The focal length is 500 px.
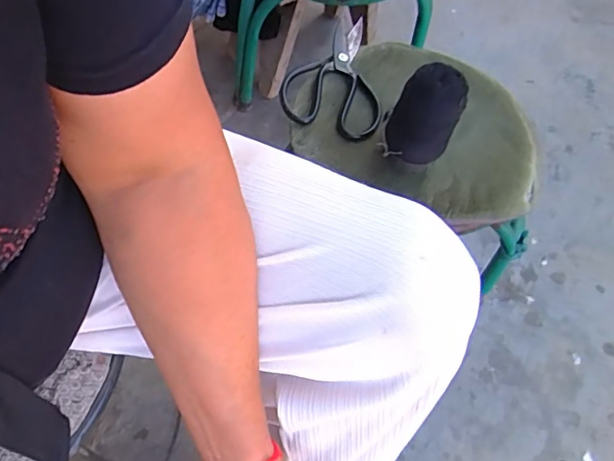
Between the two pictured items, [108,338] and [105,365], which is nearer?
[108,338]

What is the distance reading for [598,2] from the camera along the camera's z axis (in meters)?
1.17

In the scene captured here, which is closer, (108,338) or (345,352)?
(345,352)

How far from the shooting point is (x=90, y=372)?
1.243 feet

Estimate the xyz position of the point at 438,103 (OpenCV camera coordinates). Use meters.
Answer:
(0.123, -0.119, 0.480)

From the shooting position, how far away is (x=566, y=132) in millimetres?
955

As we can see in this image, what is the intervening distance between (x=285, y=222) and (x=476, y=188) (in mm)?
315

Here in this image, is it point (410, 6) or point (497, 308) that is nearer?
point (497, 308)

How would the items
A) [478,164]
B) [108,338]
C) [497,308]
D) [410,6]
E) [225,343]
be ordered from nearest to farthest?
[225,343] < [108,338] < [478,164] < [497,308] < [410,6]

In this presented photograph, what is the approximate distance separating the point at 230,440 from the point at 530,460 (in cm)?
51.7

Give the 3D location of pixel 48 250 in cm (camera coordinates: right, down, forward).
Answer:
(-13.6, 1.0, 25.6)

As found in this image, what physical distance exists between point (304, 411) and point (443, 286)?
131mm

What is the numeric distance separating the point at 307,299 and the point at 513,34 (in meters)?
1.01

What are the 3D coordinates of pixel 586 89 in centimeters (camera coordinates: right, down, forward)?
(54.0, -27.4, 101.2)

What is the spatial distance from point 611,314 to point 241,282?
27.20 inches

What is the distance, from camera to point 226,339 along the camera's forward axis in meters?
0.29

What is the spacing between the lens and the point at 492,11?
113.4 centimetres

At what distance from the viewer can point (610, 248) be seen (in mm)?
831

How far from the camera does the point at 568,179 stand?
2.983 ft

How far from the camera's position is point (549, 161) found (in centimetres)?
91.4

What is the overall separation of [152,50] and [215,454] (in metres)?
0.24

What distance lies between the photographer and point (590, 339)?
29.44 inches

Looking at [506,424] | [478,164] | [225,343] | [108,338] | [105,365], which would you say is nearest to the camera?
[225,343]
